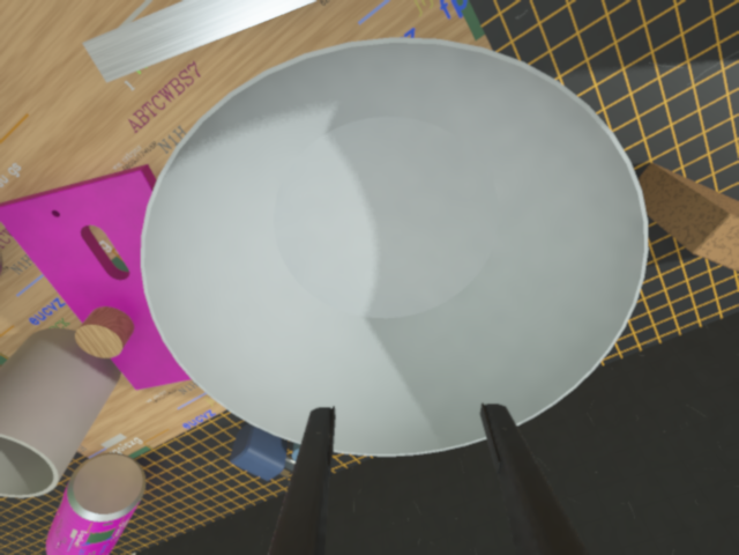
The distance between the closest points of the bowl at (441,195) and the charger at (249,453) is 12.2 centimetres.
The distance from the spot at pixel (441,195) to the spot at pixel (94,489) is 41.0 centimetres.
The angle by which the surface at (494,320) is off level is 52°.
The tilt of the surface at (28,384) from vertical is 0°.
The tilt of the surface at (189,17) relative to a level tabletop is 0°.
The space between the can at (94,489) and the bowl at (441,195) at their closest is 23.4 centimetres.
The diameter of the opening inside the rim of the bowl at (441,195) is 25.0 centimetres.
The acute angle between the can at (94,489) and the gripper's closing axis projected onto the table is 58°.
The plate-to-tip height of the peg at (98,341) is 2.1 centimetres.
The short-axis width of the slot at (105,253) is 1.7 centimetres.
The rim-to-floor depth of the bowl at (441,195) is 8.7 centimetres.
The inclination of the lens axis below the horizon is 56°.
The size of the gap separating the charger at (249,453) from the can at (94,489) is 10.3 centimetres.
